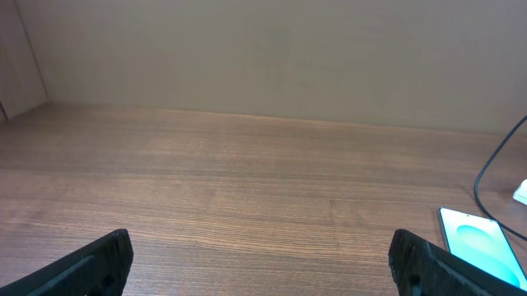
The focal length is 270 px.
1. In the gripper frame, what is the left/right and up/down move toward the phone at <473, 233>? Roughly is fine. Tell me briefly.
Shift 10 in right and 7 in down.
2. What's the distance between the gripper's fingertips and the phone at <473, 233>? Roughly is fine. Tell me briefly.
The fingertips are 14 in from the phone at <473, 233>.
